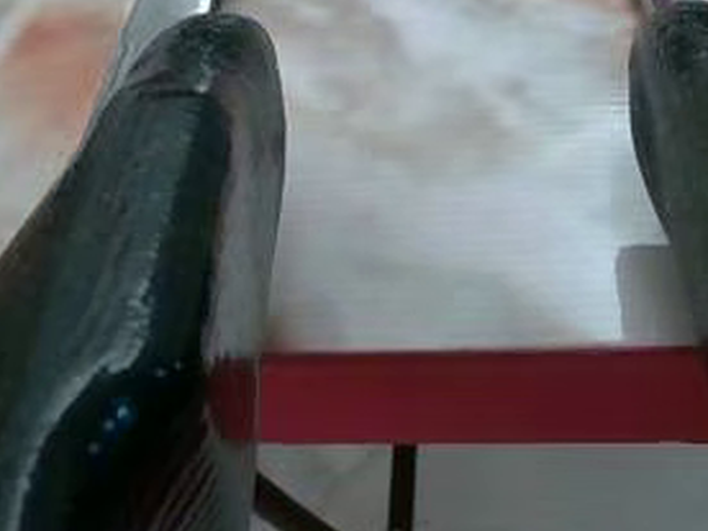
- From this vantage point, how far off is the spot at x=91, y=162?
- 69 millimeters
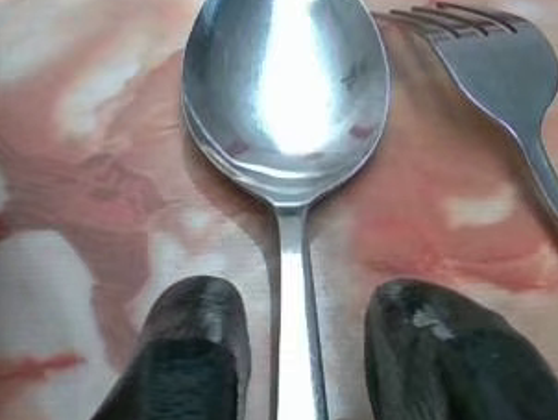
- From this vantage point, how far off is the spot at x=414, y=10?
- 191 millimeters
